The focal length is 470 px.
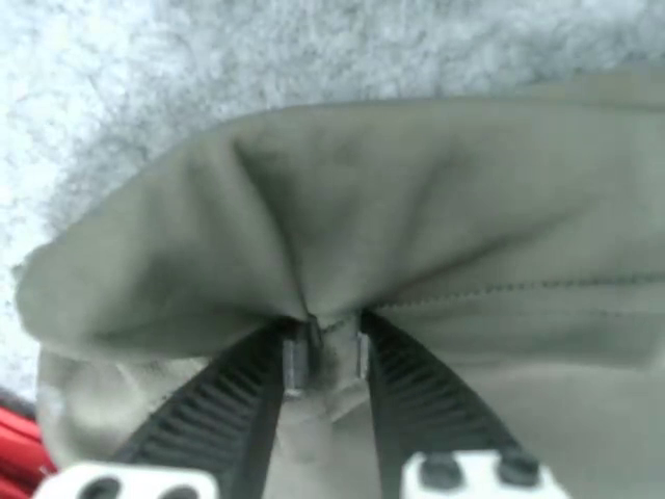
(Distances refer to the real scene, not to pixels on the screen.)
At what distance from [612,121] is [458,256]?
41mm

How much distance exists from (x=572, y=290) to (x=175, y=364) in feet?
0.332

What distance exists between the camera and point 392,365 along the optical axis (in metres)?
0.101

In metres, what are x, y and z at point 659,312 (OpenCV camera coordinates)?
(0.080, 0.015, 0.114)

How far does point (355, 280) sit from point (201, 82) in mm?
54

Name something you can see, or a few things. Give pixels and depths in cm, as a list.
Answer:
- olive shirt (343,218): 10.5 cm

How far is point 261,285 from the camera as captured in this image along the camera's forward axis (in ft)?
0.367

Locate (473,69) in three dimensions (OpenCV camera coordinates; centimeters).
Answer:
(2.9, -3.7, 9.6)

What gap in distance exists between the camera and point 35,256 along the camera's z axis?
10.9cm

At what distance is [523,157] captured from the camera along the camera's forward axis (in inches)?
3.82

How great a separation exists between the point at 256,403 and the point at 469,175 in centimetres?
6.4

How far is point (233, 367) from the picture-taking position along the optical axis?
0.101 metres

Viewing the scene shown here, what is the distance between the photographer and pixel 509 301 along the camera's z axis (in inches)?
4.51

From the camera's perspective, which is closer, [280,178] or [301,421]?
[280,178]

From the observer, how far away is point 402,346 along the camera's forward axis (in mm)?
106

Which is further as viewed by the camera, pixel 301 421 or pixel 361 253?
pixel 301 421

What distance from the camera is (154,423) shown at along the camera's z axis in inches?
3.37
